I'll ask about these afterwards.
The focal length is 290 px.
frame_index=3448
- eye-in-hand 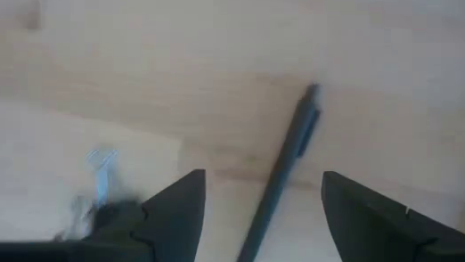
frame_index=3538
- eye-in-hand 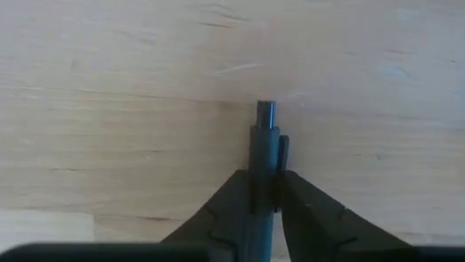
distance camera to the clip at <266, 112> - 9.5 centimetres
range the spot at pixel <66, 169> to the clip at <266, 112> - 6.9 centimetres
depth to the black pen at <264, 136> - 9.5 centimetres
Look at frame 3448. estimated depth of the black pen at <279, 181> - 17.6 centimetres
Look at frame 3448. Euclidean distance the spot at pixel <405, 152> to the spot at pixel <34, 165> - 23.6 centimetres
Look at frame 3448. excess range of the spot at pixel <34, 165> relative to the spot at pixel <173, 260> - 12.6 centimetres
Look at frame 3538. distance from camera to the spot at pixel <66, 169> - 9.7 centimetres
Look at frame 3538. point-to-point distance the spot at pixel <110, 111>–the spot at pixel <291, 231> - 6.7 centimetres
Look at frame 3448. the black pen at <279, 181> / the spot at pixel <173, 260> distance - 11.4 centimetres
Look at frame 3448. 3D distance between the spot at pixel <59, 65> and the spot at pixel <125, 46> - 4.5 centimetres
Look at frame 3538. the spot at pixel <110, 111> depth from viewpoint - 9.4 centimetres
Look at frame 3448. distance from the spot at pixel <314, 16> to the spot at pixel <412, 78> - 6.3 centimetres
